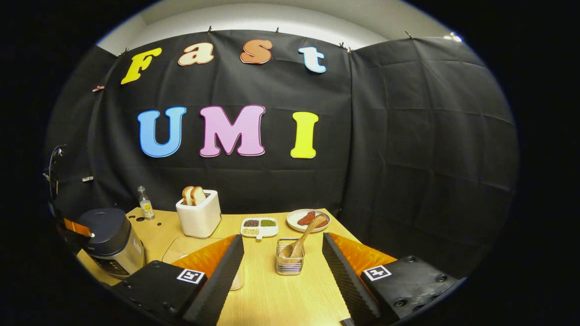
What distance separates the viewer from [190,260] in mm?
76

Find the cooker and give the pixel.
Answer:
[110, 241]

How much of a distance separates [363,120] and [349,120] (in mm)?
107

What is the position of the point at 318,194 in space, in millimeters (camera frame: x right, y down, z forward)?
(186, 234, 1014)

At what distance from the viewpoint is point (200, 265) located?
74 millimetres

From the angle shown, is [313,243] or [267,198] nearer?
[313,243]

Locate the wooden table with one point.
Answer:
(280, 301)

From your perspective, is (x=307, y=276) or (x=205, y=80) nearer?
(x=307, y=276)

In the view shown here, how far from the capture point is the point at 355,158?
40.98 inches

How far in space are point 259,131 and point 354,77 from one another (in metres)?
0.924

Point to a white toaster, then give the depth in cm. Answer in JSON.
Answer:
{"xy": [200, 213], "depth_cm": 50.0}

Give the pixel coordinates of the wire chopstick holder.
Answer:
[289, 264]

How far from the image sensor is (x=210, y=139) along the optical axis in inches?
30.82

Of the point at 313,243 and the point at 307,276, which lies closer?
the point at 307,276

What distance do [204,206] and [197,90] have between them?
28.94 inches

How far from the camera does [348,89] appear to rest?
1034 mm

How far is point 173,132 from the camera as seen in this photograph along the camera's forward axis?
71.2cm

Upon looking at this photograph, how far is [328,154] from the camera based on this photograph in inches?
39.88

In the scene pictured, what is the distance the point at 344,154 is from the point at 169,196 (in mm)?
1172

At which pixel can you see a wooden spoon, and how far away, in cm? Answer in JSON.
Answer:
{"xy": [301, 240], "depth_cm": 39.6}

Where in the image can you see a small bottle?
[144, 204]

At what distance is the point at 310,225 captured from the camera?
0.408 metres

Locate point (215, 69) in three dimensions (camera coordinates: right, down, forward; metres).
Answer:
(-0.438, -0.652, 0.740)
